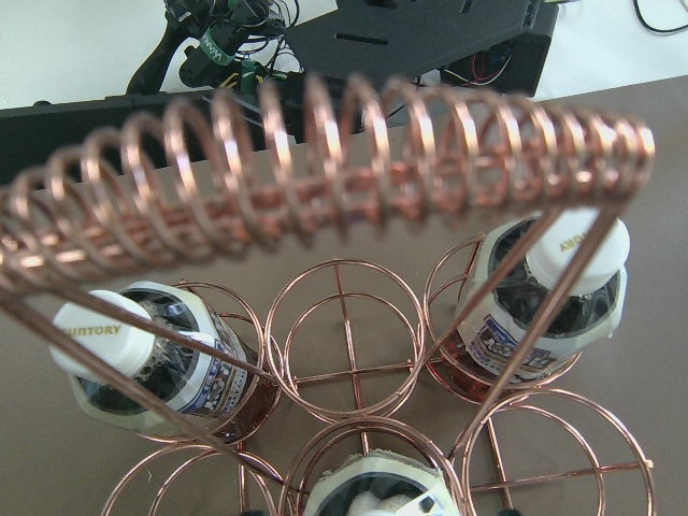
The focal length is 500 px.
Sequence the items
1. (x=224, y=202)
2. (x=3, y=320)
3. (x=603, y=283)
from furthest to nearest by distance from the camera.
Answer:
(x=3, y=320), (x=603, y=283), (x=224, y=202)

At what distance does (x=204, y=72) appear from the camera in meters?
0.565

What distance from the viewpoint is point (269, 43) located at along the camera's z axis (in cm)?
61.5

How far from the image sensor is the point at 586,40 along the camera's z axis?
0.634 metres

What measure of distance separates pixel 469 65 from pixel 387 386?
1.222 feet

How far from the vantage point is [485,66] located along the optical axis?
56.0 cm

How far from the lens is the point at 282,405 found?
36.5cm

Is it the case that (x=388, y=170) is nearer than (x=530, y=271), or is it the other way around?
(x=388, y=170)

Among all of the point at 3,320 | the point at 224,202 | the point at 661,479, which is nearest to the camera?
the point at 224,202

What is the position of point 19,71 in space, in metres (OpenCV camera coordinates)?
(-0.445, -0.260, 0.681)

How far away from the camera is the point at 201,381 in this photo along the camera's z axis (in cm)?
20.2

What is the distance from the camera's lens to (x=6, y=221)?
0.062 metres

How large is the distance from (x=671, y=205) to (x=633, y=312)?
10.5 cm

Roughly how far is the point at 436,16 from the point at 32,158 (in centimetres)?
41.7

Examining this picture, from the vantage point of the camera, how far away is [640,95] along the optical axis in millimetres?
460

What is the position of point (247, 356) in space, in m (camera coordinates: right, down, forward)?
(-0.057, 0.057, 0.296)

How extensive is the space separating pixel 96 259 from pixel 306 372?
32.4 cm

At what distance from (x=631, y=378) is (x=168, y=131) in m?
0.387

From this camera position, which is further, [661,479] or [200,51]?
[200,51]

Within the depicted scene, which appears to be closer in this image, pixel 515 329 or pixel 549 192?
pixel 549 192

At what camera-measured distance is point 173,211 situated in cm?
6.3

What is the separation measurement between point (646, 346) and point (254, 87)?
0.487 m

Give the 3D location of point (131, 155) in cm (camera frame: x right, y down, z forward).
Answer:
(-2.6, -1.3, 6.1)
